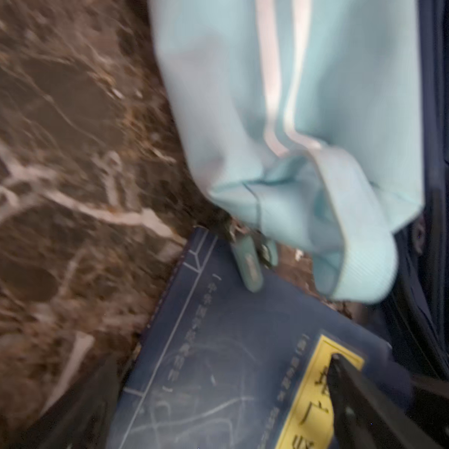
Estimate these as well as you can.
### I need the blue book at the yellow title label. Do I move it left or right in the picture?
right

### Which direction on screen, down or up, brings the bag at [291, 80] to the yellow title label?
down

### Name the horizontal direction in the image that the bag at [291, 80] should be moved to align with the gripper.
left

### Looking at the photo, should the gripper move up or down to increase its distance from the blue book?
up

